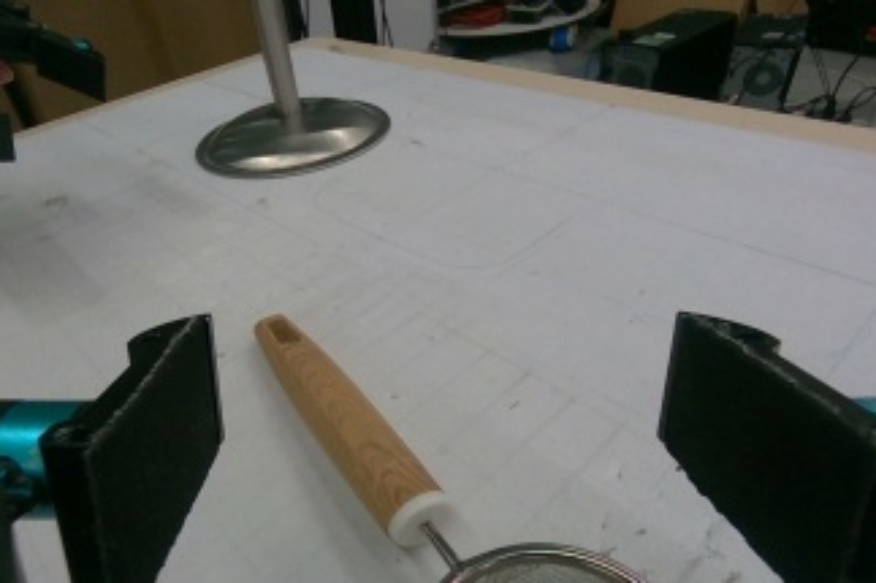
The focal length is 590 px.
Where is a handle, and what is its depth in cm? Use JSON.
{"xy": [381, 467], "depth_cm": 17.2}
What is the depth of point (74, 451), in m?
0.062
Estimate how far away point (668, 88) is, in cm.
153.7
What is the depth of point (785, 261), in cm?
25.7
